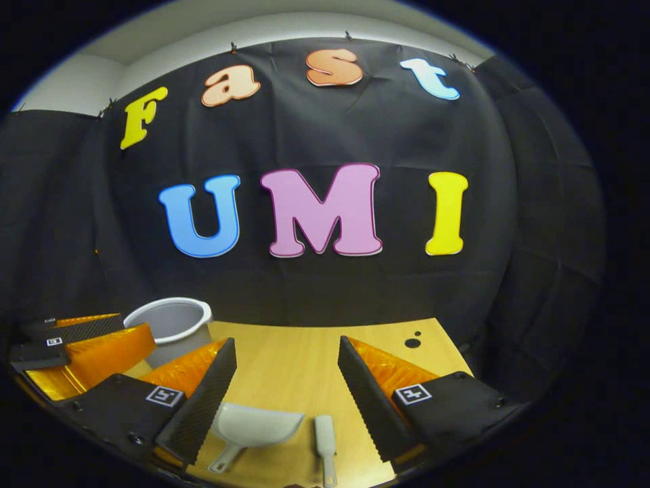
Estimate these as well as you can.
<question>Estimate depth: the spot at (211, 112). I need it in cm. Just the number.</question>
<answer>43.5</answer>
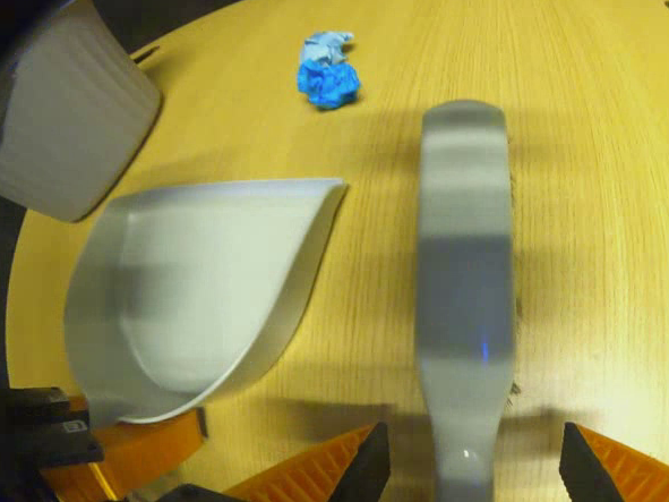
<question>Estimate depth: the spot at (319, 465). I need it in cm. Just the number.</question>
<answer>10.8</answer>
